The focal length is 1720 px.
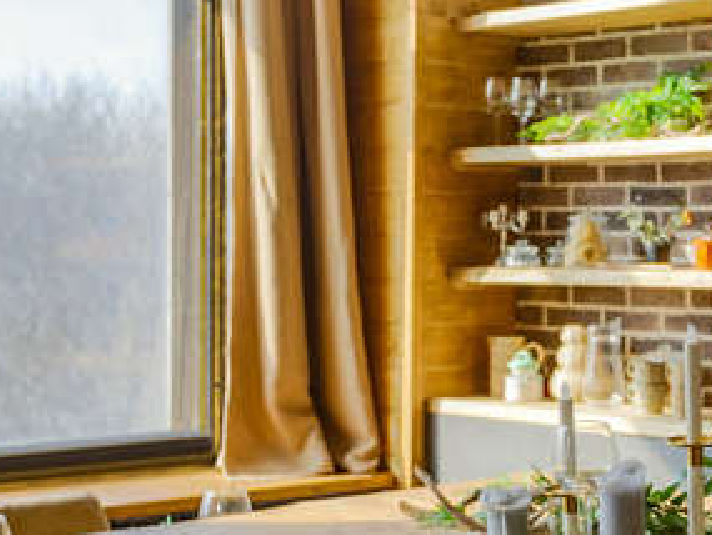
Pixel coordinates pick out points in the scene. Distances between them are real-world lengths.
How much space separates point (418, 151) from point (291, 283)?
56cm

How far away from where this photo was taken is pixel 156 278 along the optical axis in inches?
214

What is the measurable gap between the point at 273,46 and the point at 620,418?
155 centimetres

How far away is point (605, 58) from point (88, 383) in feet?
6.05

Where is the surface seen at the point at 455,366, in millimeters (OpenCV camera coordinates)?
(315, 312, 5454)

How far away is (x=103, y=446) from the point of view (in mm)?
5232

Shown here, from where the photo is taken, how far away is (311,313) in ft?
17.9

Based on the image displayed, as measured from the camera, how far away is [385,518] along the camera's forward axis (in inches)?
122

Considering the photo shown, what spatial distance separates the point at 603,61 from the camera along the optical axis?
5300 millimetres

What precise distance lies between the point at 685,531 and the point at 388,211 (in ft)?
9.37

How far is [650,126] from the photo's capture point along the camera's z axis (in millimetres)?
4862

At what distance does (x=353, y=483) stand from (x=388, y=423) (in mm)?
254

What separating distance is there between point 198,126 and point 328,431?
3.37 ft

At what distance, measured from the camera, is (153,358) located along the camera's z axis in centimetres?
542

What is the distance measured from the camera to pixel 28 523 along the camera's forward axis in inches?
144

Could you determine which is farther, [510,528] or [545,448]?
[545,448]

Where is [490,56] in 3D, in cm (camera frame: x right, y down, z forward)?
(43, -67, 551)

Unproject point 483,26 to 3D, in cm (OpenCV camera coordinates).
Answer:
(39, -74, 532)

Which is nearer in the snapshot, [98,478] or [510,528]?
[510,528]

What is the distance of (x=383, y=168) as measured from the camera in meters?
5.41
